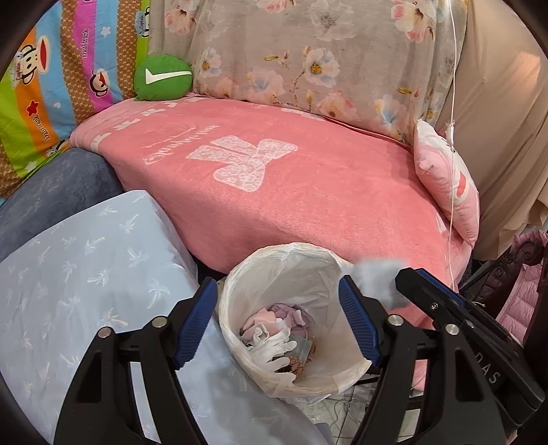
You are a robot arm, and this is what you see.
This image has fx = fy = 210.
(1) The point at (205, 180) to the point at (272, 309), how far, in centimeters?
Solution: 32.1 centimeters
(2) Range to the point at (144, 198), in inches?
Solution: 16.3 inches
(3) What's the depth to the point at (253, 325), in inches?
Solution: 16.7 inches
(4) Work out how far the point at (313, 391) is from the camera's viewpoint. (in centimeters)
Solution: 19.2 centimeters
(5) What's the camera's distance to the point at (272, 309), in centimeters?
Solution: 45.4 centimeters
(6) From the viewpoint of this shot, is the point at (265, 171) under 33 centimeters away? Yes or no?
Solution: no
